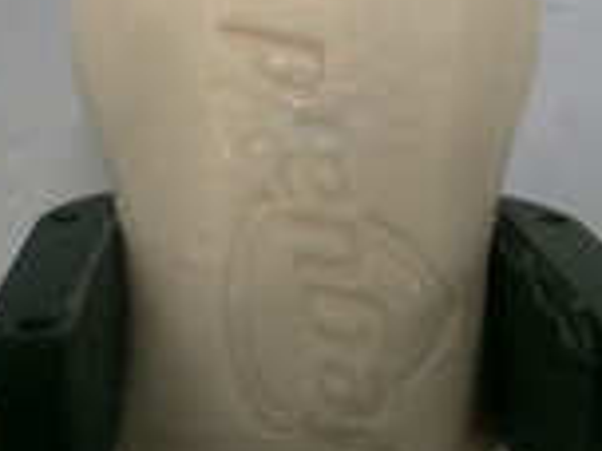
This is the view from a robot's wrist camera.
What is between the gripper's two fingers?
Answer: A cream-coloured object that looks like a bar of soap is between them.
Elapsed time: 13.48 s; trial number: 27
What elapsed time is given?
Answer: 13.48 s
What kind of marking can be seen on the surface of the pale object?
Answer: It has lettering and a curved outline pressed into its surface.
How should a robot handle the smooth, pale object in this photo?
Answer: Grip it gently but firmly from both sides, since its smooth surface could slip or get dented.
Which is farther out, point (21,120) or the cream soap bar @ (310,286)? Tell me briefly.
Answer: point (21,120)
